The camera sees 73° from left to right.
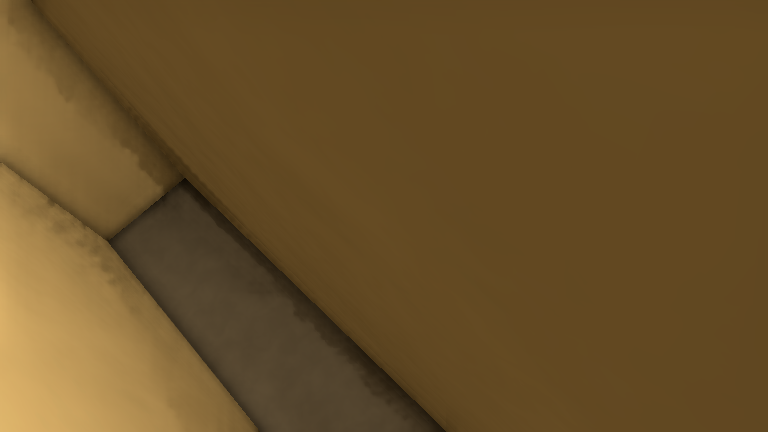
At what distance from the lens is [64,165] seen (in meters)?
1.175

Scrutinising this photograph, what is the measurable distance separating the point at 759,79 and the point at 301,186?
0.299m

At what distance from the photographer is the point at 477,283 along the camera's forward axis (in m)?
0.222

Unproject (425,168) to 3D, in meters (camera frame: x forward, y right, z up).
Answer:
(0.176, 0.014, 0.016)

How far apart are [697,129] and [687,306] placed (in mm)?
55

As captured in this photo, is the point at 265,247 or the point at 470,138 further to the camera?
the point at 265,247

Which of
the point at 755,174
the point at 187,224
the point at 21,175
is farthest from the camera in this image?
the point at 187,224

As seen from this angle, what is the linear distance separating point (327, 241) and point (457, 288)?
0.660 ft

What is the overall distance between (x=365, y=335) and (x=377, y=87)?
2.238 ft

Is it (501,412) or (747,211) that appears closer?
(747,211)

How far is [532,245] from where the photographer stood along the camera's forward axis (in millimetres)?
158

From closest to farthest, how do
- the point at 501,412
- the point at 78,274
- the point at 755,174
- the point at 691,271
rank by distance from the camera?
the point at 755,174, the point at 691,271, the point at 501,412, the point at 78,274

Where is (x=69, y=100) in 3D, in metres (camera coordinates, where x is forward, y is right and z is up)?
(1.103, -0.672, 0.247)

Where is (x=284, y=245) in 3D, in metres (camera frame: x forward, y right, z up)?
(0.728, -0.140, -0.042)

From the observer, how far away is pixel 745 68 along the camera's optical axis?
0.233ft

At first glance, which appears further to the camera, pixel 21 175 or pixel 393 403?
pixel 21 175

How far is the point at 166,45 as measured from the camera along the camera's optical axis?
1.133 ft

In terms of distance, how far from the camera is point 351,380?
3.534ft

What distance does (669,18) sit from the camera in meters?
0.074

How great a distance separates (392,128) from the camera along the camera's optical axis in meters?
0.172

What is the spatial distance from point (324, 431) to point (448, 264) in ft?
2.993

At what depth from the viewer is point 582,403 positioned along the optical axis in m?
0.234

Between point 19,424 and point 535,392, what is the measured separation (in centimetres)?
37.8
